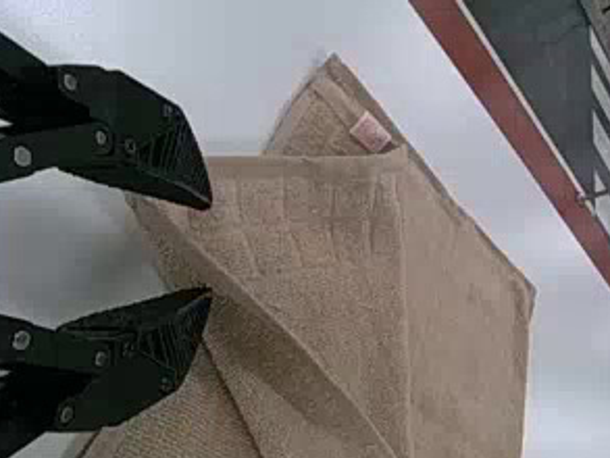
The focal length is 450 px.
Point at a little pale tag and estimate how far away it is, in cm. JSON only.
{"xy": [369, 132], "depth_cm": 34.4}
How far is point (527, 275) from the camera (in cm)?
51.5
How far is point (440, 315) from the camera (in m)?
0.367
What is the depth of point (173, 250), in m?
0.223
